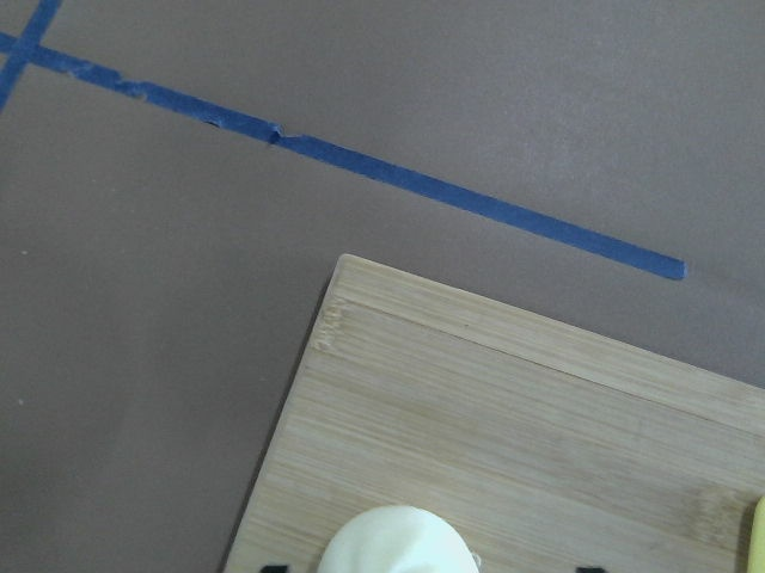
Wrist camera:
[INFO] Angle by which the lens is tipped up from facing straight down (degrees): 12
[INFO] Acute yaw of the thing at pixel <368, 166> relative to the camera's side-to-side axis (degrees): 19
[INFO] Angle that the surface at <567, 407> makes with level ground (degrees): 0
